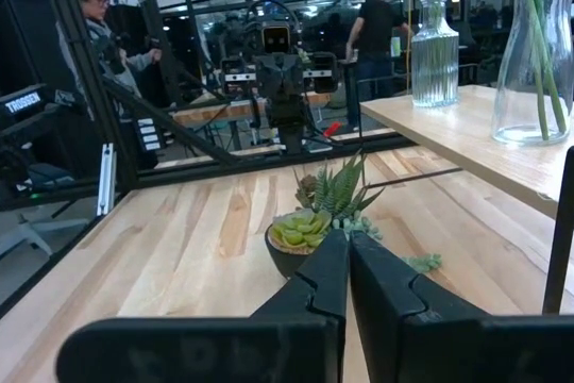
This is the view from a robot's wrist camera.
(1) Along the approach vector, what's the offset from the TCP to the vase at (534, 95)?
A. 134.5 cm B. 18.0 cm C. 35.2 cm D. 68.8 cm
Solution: B
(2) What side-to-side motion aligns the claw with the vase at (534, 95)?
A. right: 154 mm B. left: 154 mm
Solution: A
